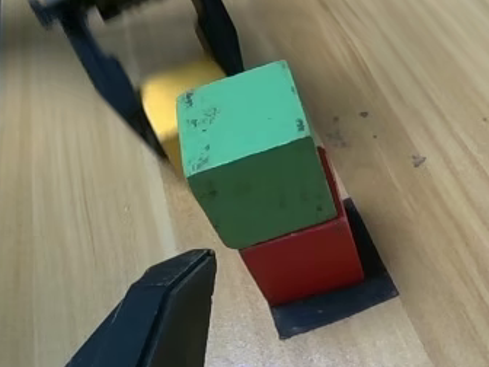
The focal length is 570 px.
Give me the longest visible dimension of the light green matte cube at (253, 171).
Answer: ~5.6 cm
need width of the light green matte cube at (253, 171)
Answer: ~4.0 cm
Please give distance of the light green matte cube at (253, 171) from the yellow block at (162, 88).
Answer: ~11.1 cm
distance from camera to the plain red cube at (315, 261)?
Answer: ~21.3 cm
